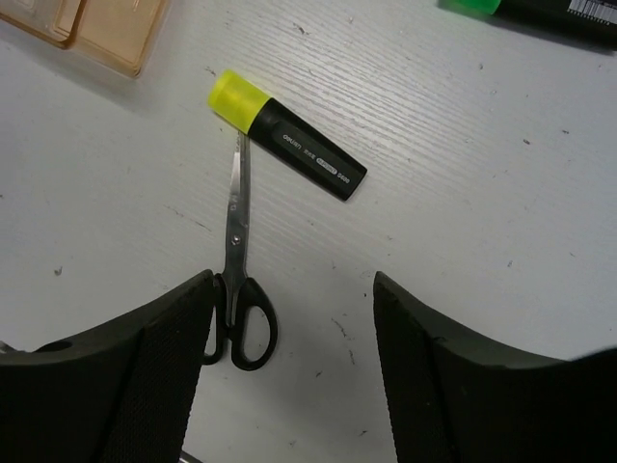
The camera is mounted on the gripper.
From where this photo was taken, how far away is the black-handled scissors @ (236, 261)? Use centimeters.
25.0
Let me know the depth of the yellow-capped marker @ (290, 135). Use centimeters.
22.4
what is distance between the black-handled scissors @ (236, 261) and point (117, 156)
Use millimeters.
108
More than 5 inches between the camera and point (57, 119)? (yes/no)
yes
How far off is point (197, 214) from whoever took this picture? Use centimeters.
25.1
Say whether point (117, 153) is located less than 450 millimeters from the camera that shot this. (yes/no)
yes
